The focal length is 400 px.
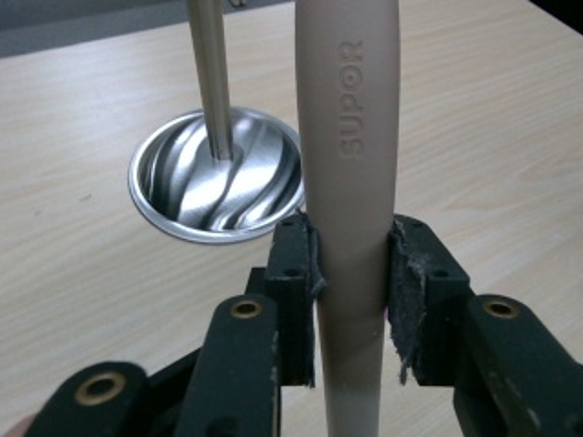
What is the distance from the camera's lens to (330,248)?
9.3cm

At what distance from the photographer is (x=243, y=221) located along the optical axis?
299mm

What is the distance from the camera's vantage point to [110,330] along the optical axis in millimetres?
253

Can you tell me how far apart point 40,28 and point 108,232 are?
136.4cm

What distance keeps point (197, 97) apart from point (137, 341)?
0.752 ft

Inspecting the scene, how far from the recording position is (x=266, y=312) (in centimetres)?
7.1

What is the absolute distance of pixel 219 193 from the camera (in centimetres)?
31.0

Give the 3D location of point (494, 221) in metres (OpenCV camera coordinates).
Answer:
(0.169, 0.002, 0.319)

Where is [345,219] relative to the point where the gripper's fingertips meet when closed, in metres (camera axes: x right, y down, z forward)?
(-0.005, -0.007, -0.023)

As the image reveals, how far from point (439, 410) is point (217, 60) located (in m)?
0.25

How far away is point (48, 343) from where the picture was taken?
0.25 m

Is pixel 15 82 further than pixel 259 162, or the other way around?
pixel 15 82

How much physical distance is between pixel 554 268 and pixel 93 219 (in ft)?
1.16

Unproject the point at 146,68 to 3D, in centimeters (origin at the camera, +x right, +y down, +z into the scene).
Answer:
(-14.2, -14.8, 39.8)

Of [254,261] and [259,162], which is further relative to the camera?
[259,162]

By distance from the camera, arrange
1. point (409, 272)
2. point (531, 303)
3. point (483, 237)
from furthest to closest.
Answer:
point (483, 237)
point (531, 303)
point (409, 272)

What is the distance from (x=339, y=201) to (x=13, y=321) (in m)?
0.26

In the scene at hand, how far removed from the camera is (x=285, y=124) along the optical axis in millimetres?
353

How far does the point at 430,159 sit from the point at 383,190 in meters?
0.29

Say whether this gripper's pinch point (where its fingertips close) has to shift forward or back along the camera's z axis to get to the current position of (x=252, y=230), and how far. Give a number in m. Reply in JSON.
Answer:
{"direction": "forward", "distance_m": 0.183}

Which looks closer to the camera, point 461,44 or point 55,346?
point 55,346

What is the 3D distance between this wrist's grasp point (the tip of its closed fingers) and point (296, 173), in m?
0.22

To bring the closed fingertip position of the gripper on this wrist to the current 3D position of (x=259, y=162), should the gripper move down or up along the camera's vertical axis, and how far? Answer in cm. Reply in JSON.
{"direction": "up", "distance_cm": 5.3}

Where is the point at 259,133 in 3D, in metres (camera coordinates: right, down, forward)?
(-0.027, -0.073, 0.343)

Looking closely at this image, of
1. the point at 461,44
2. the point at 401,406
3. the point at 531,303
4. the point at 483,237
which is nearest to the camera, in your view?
the point at 401,406

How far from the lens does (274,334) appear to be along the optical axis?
6.5 centimetres

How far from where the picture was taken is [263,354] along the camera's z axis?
60mm
